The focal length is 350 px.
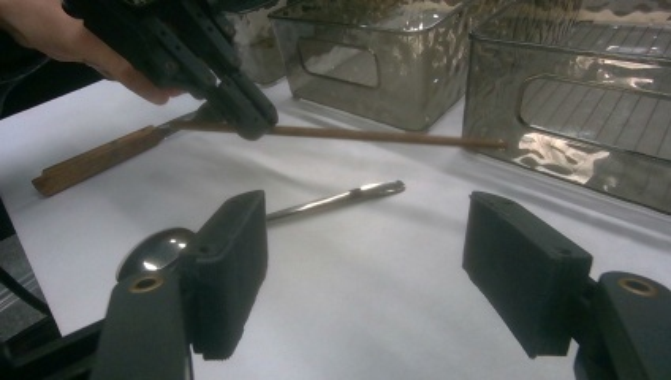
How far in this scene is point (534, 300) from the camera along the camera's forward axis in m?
0.07

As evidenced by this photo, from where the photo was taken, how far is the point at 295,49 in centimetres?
29.2

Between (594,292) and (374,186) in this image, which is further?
(374,186)

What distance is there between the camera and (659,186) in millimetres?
168

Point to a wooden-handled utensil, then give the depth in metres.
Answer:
(98, 159), 0.294 metres

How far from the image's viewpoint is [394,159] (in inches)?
9.66

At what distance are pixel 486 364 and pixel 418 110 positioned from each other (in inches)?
6.60

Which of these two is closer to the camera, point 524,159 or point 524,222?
point 524,222

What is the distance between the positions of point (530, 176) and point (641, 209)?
5.5cm

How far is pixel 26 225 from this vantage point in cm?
25.9

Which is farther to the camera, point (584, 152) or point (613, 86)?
point (584, 152)

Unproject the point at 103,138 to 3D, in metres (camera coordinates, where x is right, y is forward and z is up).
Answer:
(-0.232, 0.343, 0.052)

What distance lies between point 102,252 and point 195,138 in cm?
12.8

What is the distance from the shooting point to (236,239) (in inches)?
2.87

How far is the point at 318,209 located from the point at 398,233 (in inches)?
2.12

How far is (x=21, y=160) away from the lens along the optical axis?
0.34 meters

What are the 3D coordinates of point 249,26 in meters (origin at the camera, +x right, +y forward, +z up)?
(-0.082, 0.327, 0.156)

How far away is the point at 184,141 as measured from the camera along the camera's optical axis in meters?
0.31
